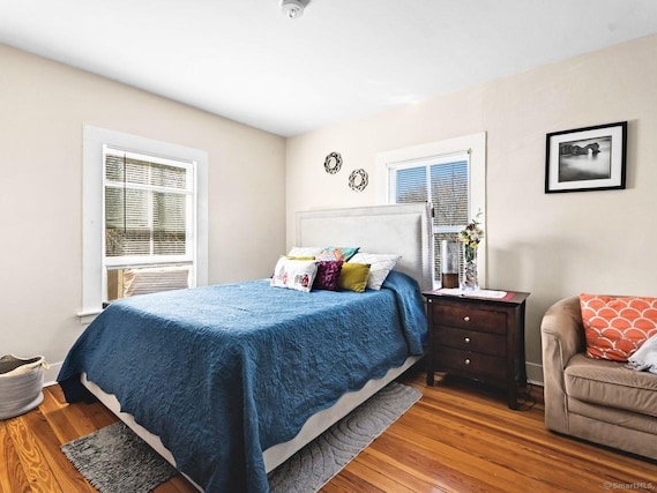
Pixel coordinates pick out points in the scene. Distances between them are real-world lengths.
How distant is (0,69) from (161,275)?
1.92m

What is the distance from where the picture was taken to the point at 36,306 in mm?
2628

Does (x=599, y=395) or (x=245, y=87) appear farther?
(x=245, y=87)

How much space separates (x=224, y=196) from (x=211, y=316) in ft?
7.68

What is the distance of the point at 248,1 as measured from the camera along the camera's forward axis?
78.1 inches

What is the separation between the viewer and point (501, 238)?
9.55ft

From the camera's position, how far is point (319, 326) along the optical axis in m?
1.93

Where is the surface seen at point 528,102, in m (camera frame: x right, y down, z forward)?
(1.65, -1.19, 2.75)

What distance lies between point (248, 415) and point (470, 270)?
214 centimetres

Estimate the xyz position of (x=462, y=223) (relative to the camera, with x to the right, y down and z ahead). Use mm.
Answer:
(1268, -217, 3155)

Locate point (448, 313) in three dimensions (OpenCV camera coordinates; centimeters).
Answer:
(93, 52, 259)

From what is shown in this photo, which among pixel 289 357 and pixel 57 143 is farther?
pixel 57 143

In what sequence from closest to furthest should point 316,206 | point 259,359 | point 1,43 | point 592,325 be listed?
point 259,359 → point 592,325 → point 1,43 → point 316,206

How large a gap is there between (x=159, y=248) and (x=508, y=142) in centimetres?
342

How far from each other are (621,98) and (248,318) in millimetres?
2965

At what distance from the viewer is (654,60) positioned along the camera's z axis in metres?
2.27

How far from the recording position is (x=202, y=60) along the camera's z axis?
2641 mm

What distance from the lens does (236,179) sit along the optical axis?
158 inches

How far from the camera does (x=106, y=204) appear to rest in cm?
303

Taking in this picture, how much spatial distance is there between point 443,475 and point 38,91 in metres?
3.78

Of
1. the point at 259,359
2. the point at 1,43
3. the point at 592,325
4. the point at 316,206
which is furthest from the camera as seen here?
the point at 316,206

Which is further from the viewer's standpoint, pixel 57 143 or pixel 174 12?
pixel 57 143

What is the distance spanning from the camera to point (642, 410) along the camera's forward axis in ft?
5.55
